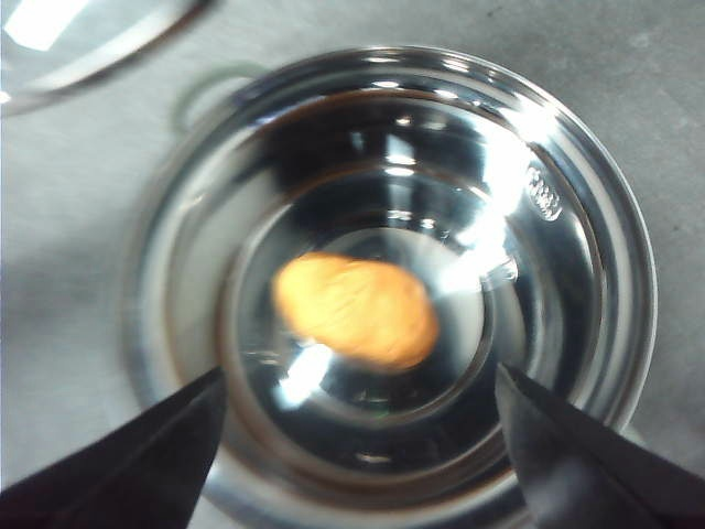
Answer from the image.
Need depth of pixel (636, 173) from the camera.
Its depth is about 14.3 inches.
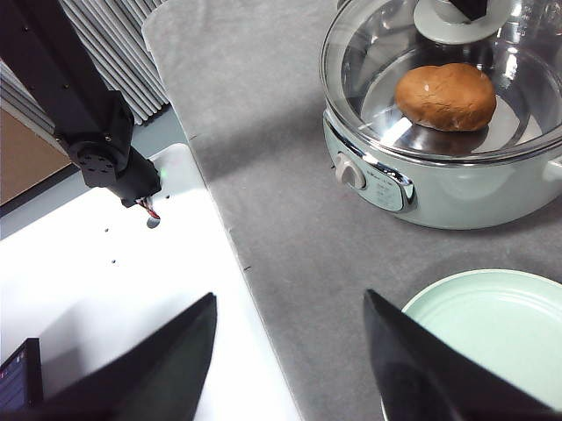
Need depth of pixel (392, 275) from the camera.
Its depth is about 15.9 inches.
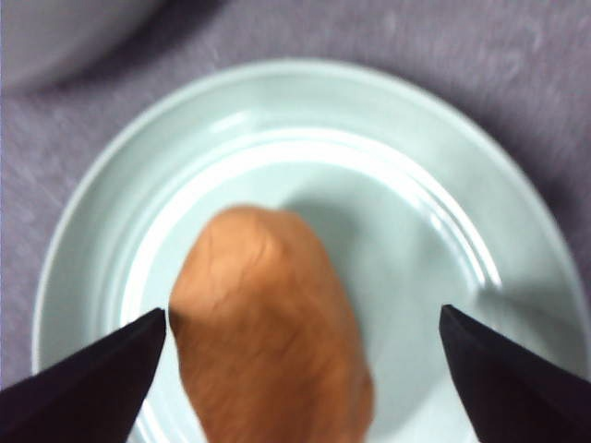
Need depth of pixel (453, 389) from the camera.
Its depth is about 5.7 inches.
